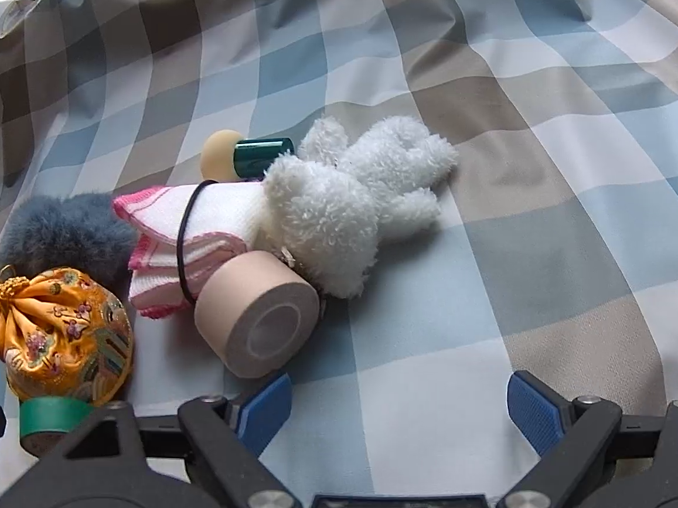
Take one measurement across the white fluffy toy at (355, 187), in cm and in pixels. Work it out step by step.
Real size: about 6.8 cm
Edge pixels: (306, 136), (404, 237)
Size in the image = sqrt((404 - 306)^2 + (237 - 136)^2) = 141 px
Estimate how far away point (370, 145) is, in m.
0.209
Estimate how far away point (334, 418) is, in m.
0.169
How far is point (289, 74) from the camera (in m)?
0.337
